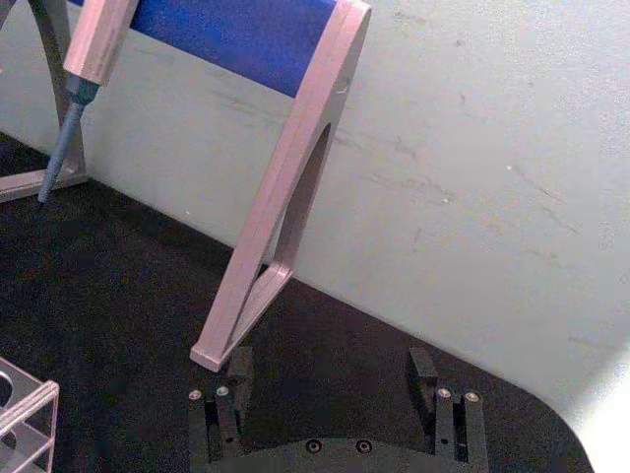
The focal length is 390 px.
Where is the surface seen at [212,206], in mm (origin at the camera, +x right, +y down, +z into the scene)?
(-119, -36, 461)

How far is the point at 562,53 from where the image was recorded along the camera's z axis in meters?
0.315

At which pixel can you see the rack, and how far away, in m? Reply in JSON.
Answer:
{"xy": [25, 408], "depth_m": 0.156}

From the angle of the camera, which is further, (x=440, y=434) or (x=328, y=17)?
(x=328, y=17)

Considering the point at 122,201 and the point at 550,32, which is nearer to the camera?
the point at 550,32

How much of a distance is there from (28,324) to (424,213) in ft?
1.140

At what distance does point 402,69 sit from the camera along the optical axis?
0.352 meters

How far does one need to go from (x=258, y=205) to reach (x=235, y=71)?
0.095 meters

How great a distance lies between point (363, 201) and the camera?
40.3cm

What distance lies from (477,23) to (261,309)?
314mm

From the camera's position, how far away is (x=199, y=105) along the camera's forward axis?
1.382ft

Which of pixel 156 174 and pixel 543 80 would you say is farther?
pixel 156 174

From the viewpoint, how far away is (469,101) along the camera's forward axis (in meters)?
0.346

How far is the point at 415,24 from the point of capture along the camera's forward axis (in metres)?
0.337

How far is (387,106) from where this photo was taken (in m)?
0.366

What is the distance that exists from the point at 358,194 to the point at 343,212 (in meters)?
0.026

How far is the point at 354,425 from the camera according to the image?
0.301 m

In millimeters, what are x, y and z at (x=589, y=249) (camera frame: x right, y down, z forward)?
(259, 12, 359)
